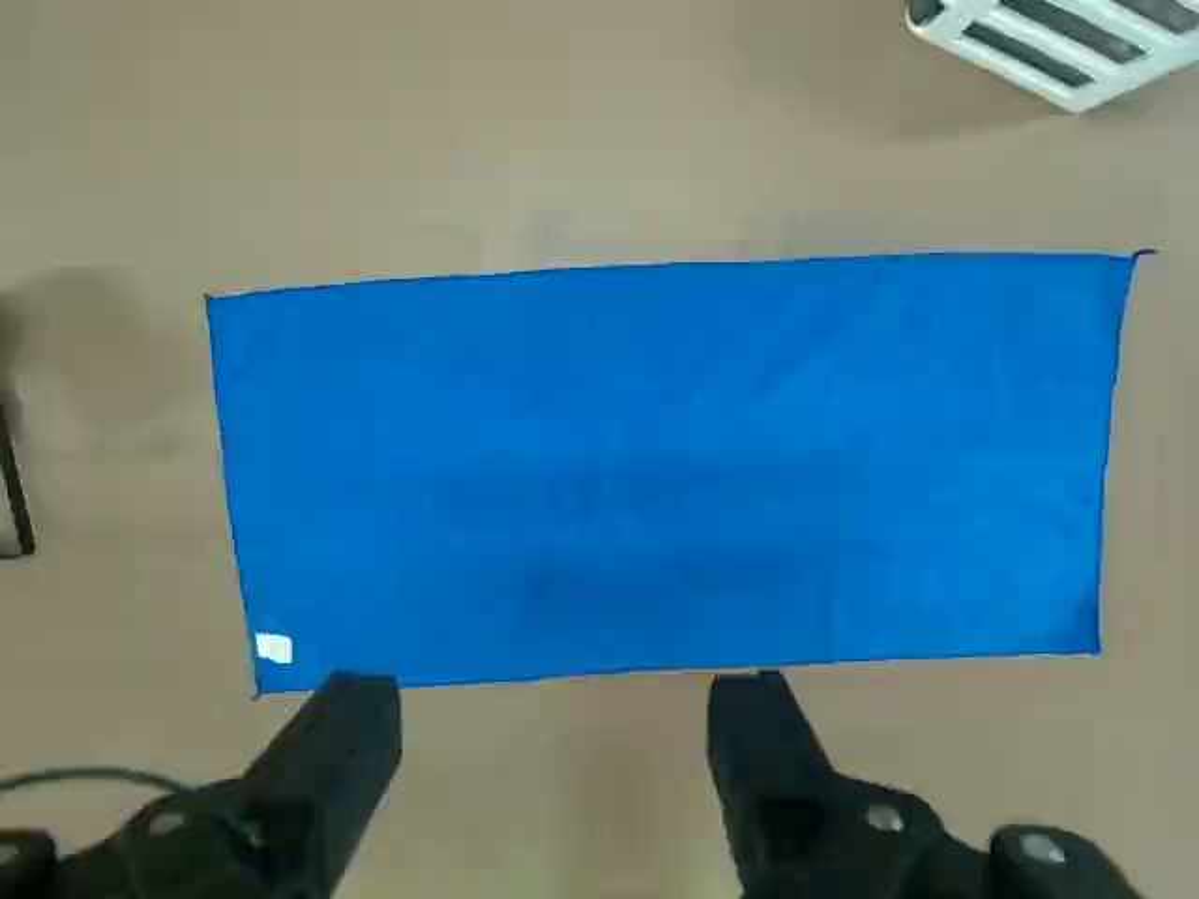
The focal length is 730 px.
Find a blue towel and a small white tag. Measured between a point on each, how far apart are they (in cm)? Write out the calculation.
Blue towel: at (817, 459), depth ≈ 59.6 cm
Small white tag: at (272, 647), depth ≈ 62.4 cm
Offset across the image ≈ 49.0 cm
Depth offset = 62.4 − 59.6 = 2.8 cm
Distance = √(offset across the image² + depth offset²) = √(49.0² + 2.8²) = 49.1 cm
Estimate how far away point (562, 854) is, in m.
0.663
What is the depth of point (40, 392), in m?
0.590
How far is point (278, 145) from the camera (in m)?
0.558
